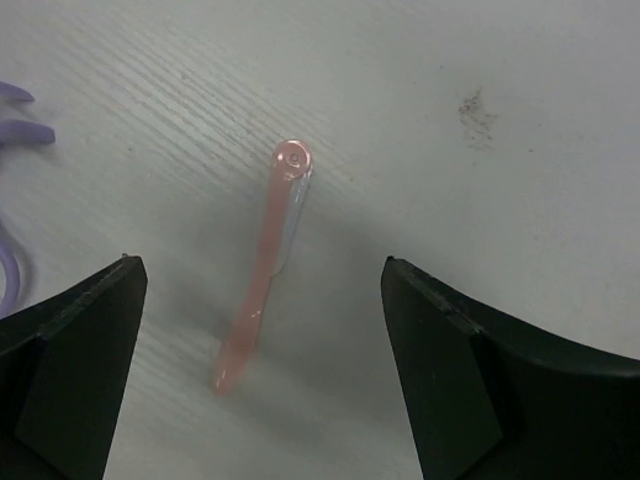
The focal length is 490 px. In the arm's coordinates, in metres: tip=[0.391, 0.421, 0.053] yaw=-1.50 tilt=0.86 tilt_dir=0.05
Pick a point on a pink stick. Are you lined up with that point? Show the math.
Pink stick: pixel (268, 264)
Going straight down, the gripper lands at: (260, 254)
Error right in the picture ≈ 0.003 m
Error up in the picture ≈ -0.004 m
Picture right, in the arm's axes = (cos(yaw), sin(yaw)) = (cos(-1.50), sin(-1.50)) = (0.071, -0.997)
Picture up, in the arm's axes = (-sin(yaw), cos(yaw)) = (0.997, 0.071)
Move = error right × picture right + error up × picture up = 0.003 × (0.071, -0.997) + (-0.004) × (0.997, 0.071) = (-0.004, -0.003) m
Goal = tip + move = (0.391, 0.421) + (-0.004, -0.003) = (0.387, 0.418) m
Length of the move = √((-0.004)² + (-0.003)²) = 0.005 m
Lined up (within 0.02 m)? 0.005 < 0.02, so yes
